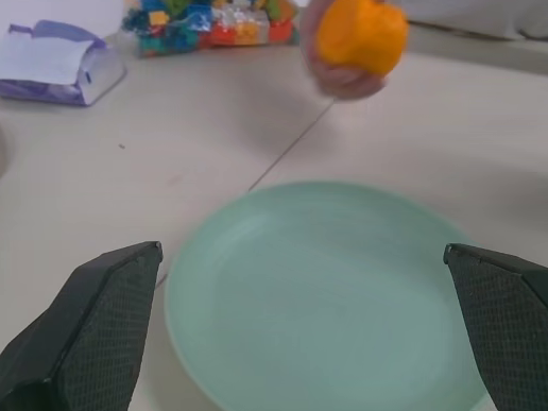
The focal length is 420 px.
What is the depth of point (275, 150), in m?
0.410
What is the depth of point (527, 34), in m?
0.627
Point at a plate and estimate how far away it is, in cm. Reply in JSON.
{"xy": [324, 312], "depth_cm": 25.6}
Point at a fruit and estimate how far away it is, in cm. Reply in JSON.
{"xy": [361, 31], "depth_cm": 32.1}
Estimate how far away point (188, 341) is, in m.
0.233
